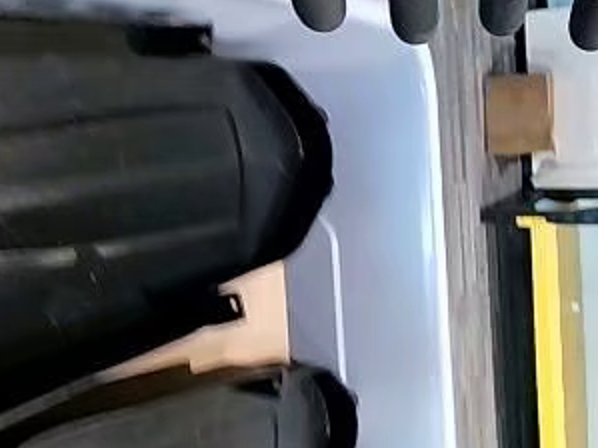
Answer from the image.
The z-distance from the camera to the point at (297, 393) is 407 millimeters.
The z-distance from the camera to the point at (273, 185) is 395 millimeters.
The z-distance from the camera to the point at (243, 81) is 379 millimeters.
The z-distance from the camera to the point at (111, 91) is 319 millimeters.
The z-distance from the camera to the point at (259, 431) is 388 millimeters.
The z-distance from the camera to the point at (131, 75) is 325 millimeters.
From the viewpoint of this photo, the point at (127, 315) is 331 millimeters away.
